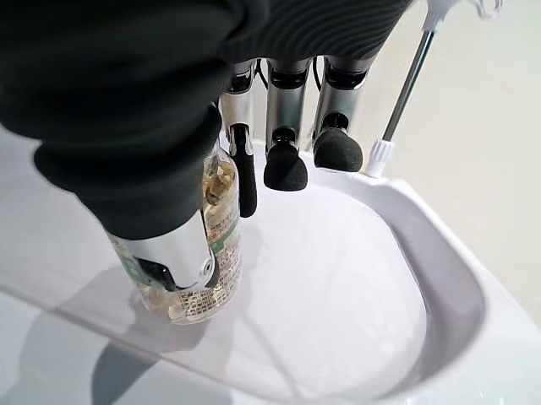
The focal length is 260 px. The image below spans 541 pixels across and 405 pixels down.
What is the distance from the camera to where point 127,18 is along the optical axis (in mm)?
42

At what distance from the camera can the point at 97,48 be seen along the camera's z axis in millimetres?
43

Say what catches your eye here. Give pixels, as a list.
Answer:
- bottle (215,253)

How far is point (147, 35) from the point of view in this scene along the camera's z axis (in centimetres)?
4.5

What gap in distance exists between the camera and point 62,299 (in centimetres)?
15.0

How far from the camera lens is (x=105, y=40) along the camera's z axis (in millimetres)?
43

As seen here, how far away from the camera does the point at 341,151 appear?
0.109m

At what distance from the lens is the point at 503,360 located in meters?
0.135

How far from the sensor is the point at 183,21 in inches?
1.81
